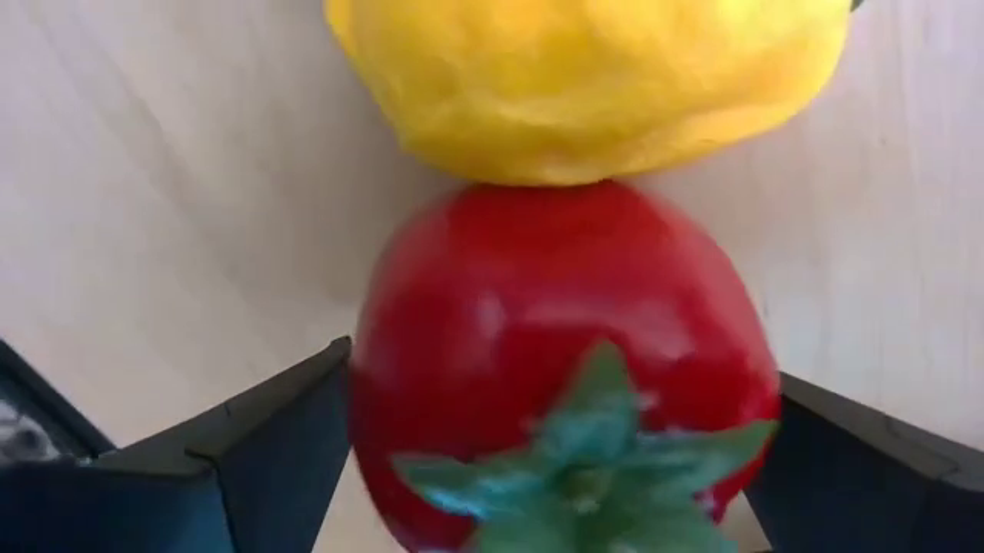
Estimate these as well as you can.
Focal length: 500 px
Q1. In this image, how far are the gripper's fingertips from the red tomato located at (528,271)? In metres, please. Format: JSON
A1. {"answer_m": 0.045}

